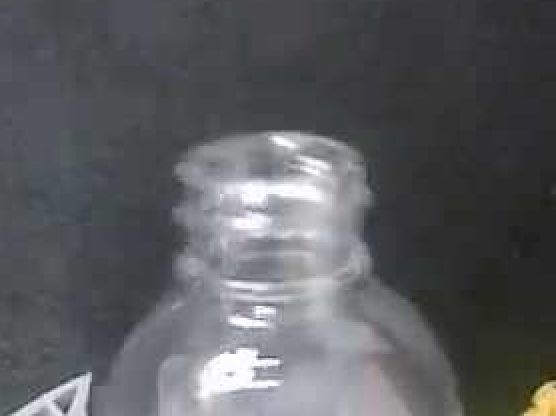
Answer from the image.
Camera-to-surface at (93,229) range? 12.0cm
Camera-to-surface at (475,367) range? 13.1cm
Camera-to-surface at (85,247) range? 12.1cm
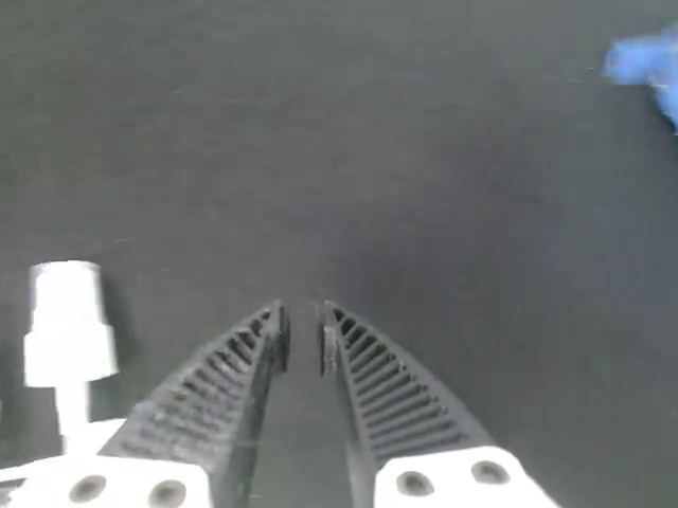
Camera-to-blue scrap at (646,69) range? 24.9cm
Camera-to-surface at (239,159) range? 20.5cm
Camera-to-surface at (215,44) range? 21.6cm
